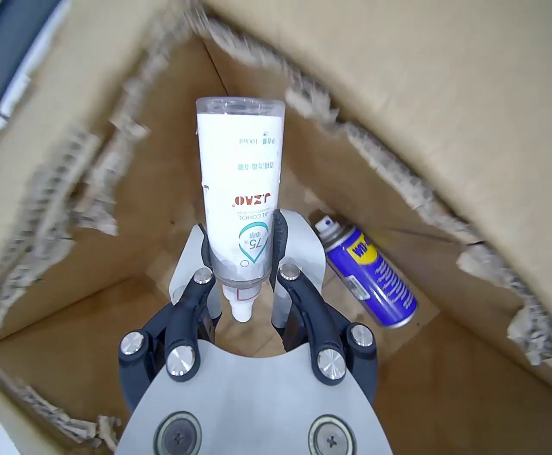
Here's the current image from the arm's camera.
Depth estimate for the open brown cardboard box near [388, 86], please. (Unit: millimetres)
63 millimetres

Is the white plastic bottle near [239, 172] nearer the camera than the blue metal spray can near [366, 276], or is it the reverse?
The white plastic bottle

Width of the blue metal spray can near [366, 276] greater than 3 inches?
Nope

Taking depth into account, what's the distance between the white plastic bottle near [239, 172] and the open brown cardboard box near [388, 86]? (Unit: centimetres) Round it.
6 centimetres

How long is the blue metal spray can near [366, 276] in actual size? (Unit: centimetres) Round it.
12 centimetres

